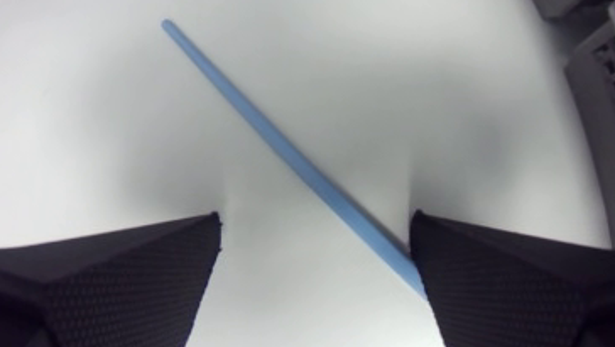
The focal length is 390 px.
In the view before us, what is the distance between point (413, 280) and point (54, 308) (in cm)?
8.9

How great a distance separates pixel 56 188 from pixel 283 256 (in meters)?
0.089

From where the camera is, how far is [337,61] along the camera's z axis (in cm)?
10.8

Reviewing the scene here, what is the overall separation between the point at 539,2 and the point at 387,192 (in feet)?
0.258

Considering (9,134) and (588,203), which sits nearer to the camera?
(588,203)

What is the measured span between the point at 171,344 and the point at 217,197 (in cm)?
4.6

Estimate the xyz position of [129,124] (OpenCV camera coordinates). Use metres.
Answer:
(-0.060, -0.015, 0.118)

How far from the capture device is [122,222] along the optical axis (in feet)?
0.386

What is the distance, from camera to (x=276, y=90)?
0.362 feet

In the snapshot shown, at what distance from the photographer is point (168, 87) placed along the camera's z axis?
116mm

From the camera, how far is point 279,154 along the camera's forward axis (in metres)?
0.110

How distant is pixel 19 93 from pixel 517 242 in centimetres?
18.1

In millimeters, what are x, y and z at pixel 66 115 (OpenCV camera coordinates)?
(-90, -19, 123)

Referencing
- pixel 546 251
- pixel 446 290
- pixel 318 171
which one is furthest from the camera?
pixel 318 171

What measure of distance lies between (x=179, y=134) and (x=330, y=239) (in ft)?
0.182

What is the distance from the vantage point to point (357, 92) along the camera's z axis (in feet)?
0.351

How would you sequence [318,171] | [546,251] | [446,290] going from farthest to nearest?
1. [318,171]
2. [446,290]
3. [546,251]

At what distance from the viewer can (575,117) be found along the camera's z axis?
0.317 feet

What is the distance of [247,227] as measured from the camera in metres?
0.111

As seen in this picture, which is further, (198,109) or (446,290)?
(198,109)

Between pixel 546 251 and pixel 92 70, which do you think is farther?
pixel 92 70

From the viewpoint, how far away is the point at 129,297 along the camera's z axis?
0.069 meters

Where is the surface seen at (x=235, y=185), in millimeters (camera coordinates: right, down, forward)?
(-21, 4, 112)
